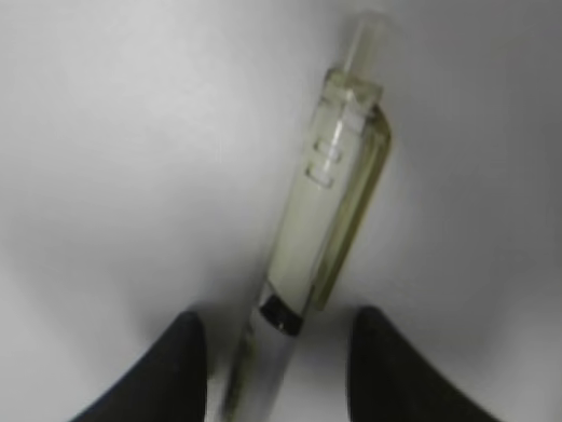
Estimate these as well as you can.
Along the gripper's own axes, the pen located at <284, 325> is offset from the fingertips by 0.1 cm to the right, 1.3 cm up and 0.9 cm back.
